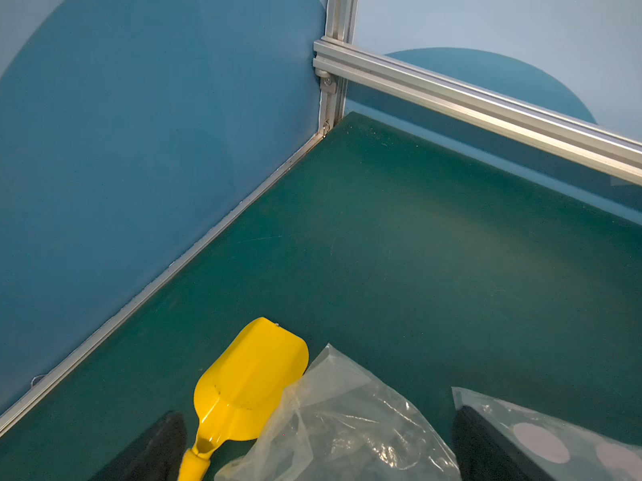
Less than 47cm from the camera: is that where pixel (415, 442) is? Yes
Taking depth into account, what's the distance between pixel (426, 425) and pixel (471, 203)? Approx. 26.1cm
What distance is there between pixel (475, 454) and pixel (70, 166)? Approx. 30.2cm
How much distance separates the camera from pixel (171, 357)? Approx. 21.7cm
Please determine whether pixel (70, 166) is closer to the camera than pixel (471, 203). Yes
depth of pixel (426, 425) Approx. 19.9cm
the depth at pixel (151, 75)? Approx. 24.2cm
